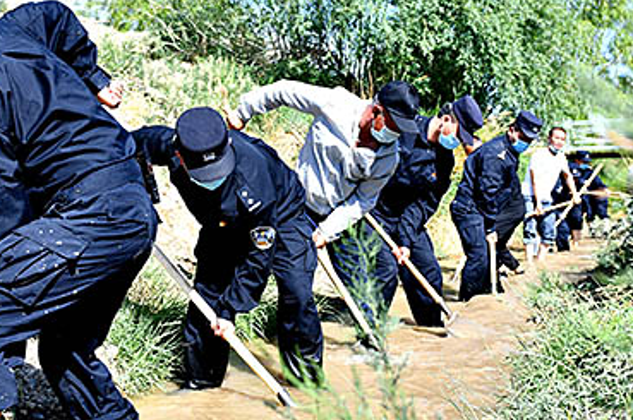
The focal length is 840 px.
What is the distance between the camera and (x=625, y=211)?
719 centimetres

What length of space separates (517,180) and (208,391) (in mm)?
4845

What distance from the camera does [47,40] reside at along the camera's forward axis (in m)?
3.68

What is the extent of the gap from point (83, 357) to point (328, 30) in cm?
1096

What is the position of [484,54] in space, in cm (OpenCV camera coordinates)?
(271, -253, 1402)

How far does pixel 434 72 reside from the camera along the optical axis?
564 inches

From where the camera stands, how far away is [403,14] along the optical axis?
44.7 ft

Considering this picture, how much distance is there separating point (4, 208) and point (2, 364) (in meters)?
0.54

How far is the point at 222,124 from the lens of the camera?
4.22m

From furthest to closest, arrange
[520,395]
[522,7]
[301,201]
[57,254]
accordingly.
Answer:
1. [522,7]
2. [301,201]
3. [520,395]
4. [57,254]

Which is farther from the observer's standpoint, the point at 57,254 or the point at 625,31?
the point at 57,254

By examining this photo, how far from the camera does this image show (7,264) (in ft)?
9.31

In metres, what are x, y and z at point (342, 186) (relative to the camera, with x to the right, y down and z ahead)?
(0.16, -0.16, 5.56)

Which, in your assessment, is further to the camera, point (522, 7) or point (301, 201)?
point (522, 7)

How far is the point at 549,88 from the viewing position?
14.9 metres

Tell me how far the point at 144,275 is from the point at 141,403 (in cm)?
131

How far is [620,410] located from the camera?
11.3 ft

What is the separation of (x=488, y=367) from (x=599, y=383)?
5.44ft

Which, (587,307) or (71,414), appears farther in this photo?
(587,307)

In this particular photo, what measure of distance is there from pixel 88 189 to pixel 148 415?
1.82 metres

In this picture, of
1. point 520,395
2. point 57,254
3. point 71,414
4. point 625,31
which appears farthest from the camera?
point 520,395

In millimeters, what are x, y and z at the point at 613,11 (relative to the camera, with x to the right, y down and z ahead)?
(10900, -7327, 32253)

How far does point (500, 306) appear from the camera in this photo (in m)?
7.82
